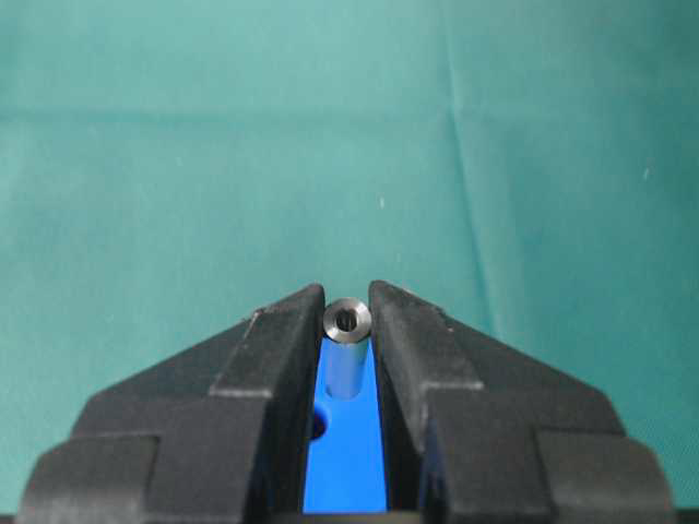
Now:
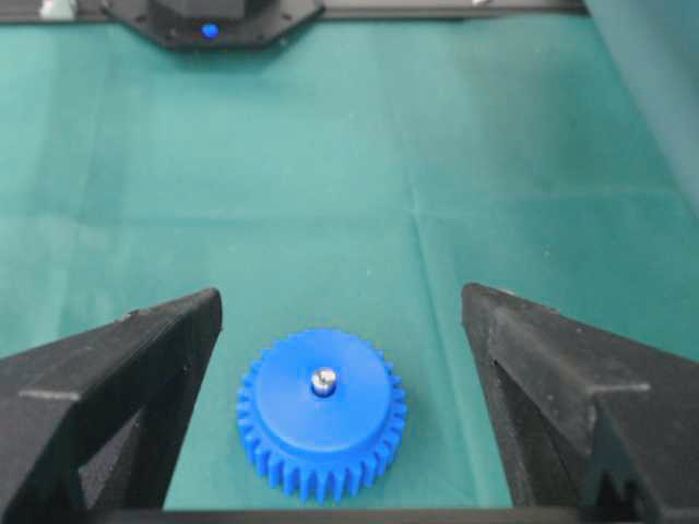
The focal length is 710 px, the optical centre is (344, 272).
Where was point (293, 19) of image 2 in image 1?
out of view
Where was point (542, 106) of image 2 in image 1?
out of view
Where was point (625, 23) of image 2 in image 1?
out of view
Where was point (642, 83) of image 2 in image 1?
out of view
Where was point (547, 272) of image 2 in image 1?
[644, 207]
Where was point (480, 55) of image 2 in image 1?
out of view
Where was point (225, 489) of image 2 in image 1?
out of view
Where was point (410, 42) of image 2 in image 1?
out of view
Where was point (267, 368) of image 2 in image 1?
hidden
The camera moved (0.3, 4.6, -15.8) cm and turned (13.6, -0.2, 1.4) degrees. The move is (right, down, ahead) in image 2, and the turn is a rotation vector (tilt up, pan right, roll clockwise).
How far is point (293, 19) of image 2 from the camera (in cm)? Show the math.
In image 1: out of view, so can't triangulate
Depth by eye ≈ 62.9 cm
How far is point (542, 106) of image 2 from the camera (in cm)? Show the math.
In image 1: out of view, so can't triangulate
Depth by eye ≈ 60.6 cm
